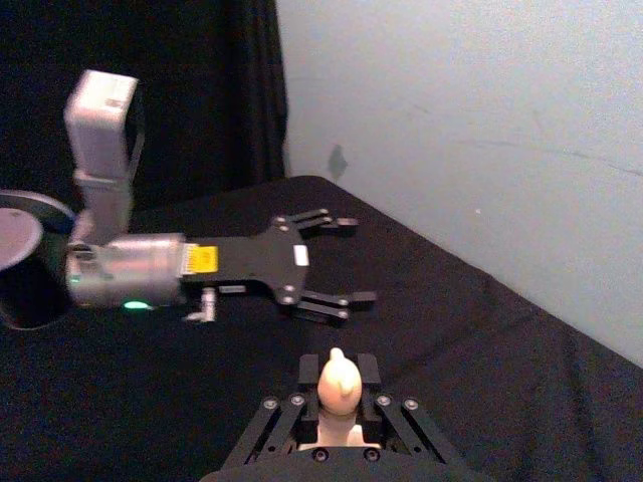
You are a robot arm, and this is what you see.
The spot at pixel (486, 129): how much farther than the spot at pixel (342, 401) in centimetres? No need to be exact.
32
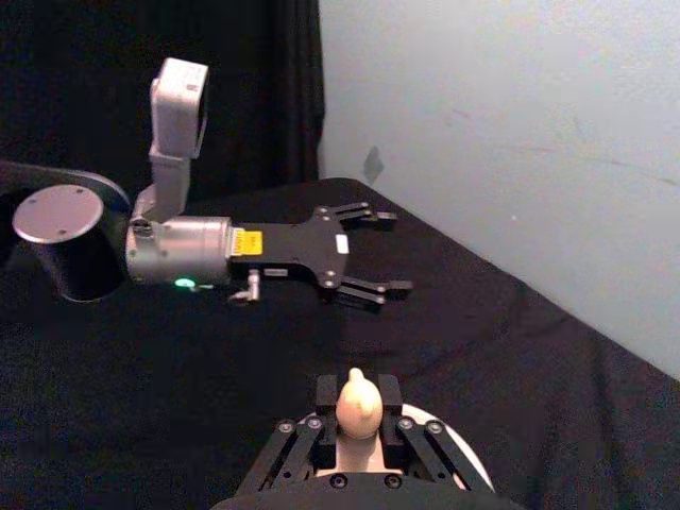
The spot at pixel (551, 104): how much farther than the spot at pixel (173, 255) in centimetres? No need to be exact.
14
